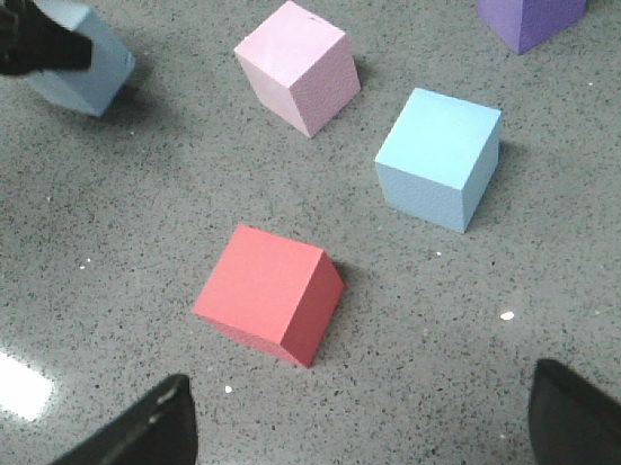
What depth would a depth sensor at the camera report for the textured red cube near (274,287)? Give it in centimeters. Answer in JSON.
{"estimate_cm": 32.1}
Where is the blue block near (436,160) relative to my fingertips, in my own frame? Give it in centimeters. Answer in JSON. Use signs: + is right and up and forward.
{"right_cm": 4.3, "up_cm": 0.8, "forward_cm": 23.7}
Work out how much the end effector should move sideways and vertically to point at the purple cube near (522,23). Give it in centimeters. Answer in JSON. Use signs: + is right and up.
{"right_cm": 11.4, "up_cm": 8.8}
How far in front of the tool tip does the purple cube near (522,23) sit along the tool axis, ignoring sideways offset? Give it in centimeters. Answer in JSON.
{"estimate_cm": 34.1}
